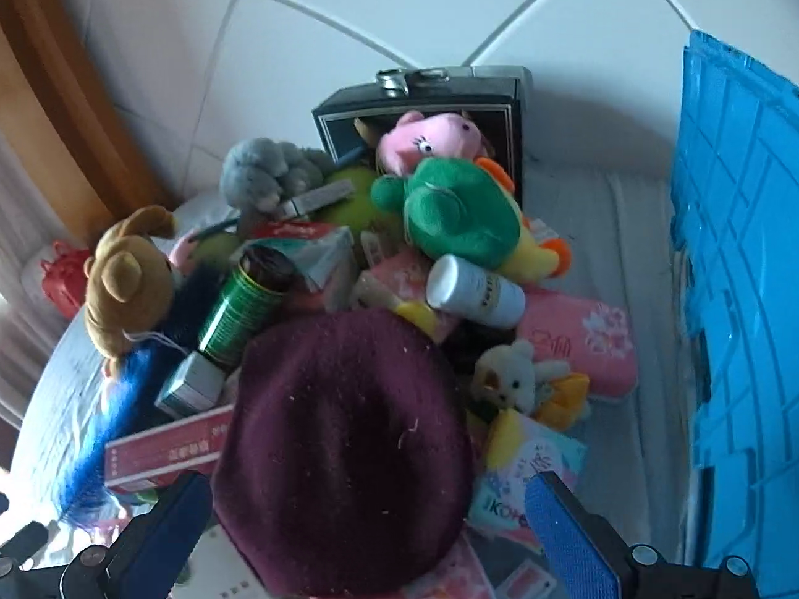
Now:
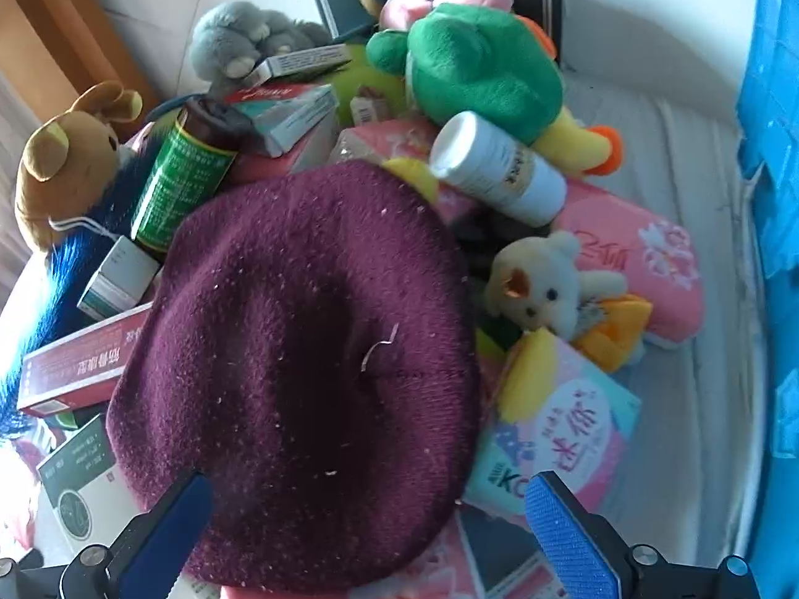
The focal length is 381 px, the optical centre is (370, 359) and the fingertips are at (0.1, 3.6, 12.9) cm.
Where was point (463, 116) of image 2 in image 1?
[448, 259]
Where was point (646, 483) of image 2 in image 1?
[601, 503]
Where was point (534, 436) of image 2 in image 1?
[509, 477]
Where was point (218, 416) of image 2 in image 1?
[306, 483]
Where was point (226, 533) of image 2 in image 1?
[319, 557]
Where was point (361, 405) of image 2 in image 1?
[400, 469]
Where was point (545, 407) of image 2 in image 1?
[515, 459]
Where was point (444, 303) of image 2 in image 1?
[446, 404]
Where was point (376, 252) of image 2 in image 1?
[401, 374]
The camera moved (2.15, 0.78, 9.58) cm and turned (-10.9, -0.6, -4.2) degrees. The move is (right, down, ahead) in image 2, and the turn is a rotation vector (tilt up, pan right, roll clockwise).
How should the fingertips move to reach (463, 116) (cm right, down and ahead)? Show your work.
In image 1: (448, 259)
Lens distortion: too large to triangulate
Depth by eye ~ 17.8 cm
Right of the camera ~ 5.2 cm
Down from the camera ~ -13.7 cm
Offset = (right, down, depth) - fingertips = (5.2, -13.7, 17.8) - (0.1, 3.6, 12.9) = (5.1, -17.3, 4.9) cm
Between the fingers? no
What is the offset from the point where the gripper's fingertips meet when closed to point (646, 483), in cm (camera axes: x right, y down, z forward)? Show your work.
In image 1: (601, 503)
Lens distortion: too large to triangulate
Depth by eye ~ 17.5 cm
Right of the camera ~ 16.5 cm
Down from the camera ~ 7.4 cm
Offset = (right, down, depth) - fingertips = (16.5, 7.4, 17.5) - (0.1, 3.6, 12.9) = (16.4, 3.8, 4.6) cm
Between the fingers? no
